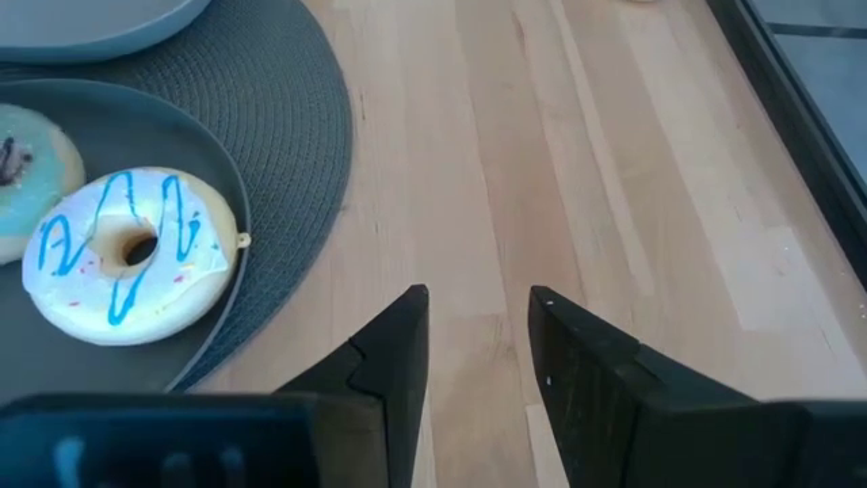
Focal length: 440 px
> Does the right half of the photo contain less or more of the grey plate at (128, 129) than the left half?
Less.
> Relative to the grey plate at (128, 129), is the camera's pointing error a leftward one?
No.
